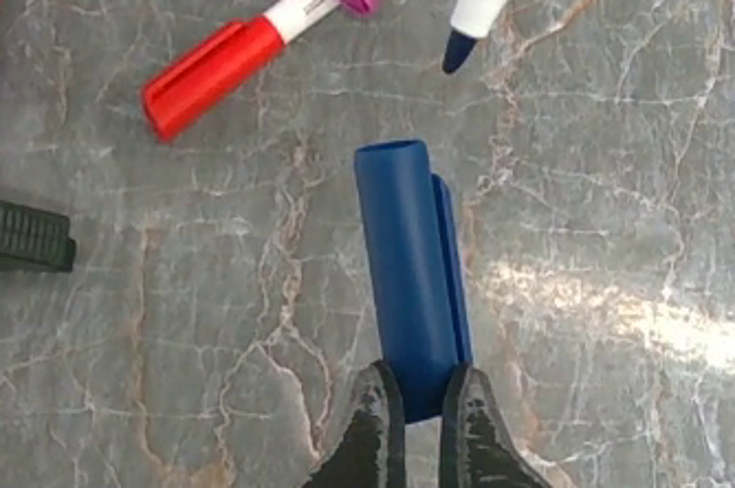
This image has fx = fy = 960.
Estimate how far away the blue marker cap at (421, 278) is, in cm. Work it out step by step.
Actual size ~ 1.3 cm
Edges: (373, 286), (460, 273)
Size in pixels = sqrt((460 - 373)**2 + (286 - 273)**2) = 88 px
Distance from the camera = focal length * actual size / size in pixels = 960 * 1.3 / 88 = 14.2 cm
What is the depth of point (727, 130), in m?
0.264
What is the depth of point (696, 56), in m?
0.267
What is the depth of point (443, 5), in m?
0.266
